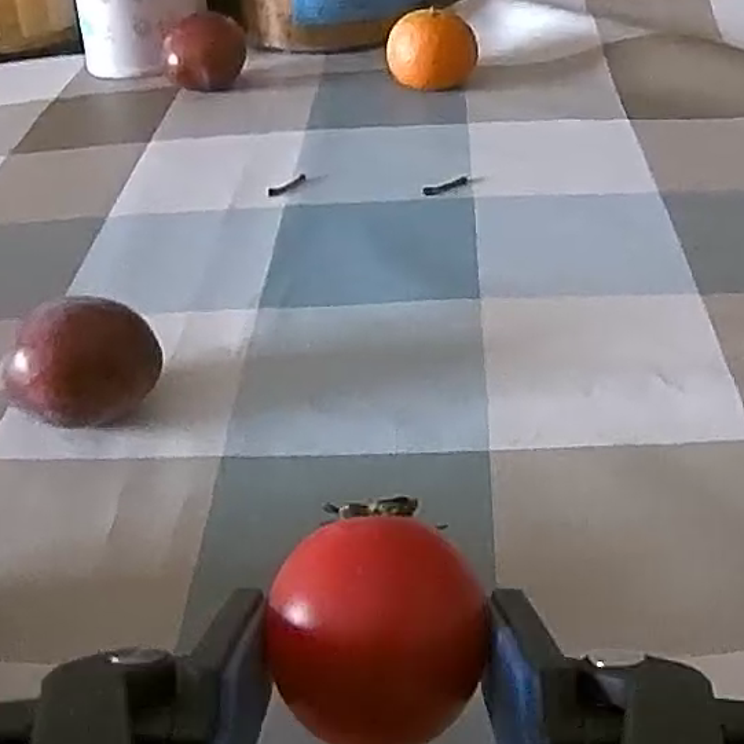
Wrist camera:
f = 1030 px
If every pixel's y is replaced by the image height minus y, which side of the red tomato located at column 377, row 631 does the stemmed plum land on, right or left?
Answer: left
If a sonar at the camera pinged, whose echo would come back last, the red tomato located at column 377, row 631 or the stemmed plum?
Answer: the stemmed plum
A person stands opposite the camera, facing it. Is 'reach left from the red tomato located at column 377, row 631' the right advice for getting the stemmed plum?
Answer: no
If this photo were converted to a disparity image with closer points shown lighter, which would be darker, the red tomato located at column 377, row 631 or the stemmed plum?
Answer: the stemmed plum
